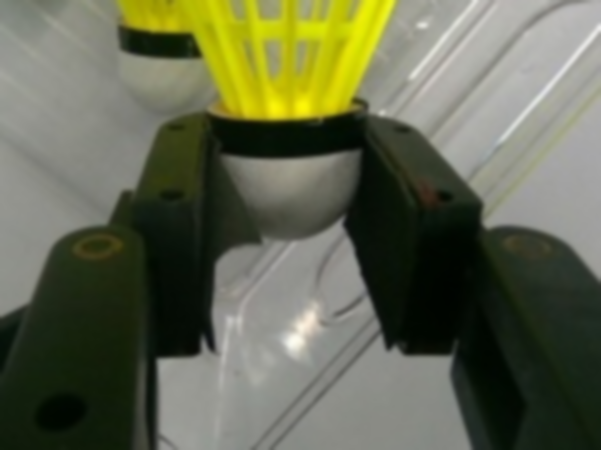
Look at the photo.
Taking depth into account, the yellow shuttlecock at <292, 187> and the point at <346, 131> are 1.2 centimeters apart.
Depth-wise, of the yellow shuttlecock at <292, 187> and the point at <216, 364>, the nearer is the yellow shuttlecock at <292, 187>.
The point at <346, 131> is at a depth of 8.6 centimeters.
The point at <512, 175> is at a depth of 18.1 centimeters.
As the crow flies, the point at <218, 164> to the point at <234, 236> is 1.2 centimeters.
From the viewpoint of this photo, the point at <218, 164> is 8.7 centimeters away.
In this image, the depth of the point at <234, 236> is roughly 8.7 centimeters.
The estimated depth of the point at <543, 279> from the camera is 7.2 centimeters.
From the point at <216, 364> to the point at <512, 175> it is 11.4 centimeters.
